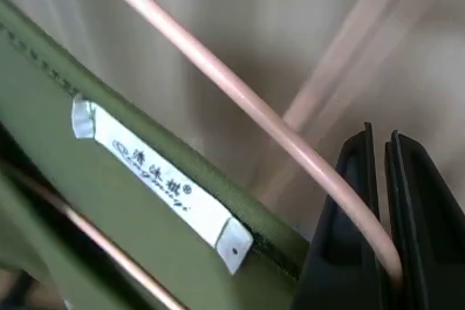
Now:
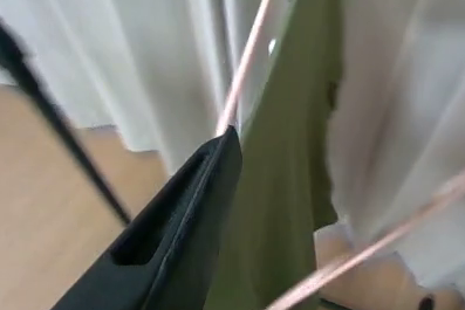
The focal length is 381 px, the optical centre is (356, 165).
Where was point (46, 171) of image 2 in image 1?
out of view
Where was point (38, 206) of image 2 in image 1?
out of view
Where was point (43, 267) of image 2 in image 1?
out of view
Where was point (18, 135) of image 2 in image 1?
out of view
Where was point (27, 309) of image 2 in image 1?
out of view
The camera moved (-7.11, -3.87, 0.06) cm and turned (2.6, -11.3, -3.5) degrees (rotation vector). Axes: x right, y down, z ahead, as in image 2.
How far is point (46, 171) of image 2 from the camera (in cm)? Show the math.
In image 1: out of view, so can't triangulate
Depth by eye: about 107.0 cm
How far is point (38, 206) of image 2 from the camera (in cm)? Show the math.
In image 1: out of view, so can't triangulate
Depth by eye: about 102.0 cm
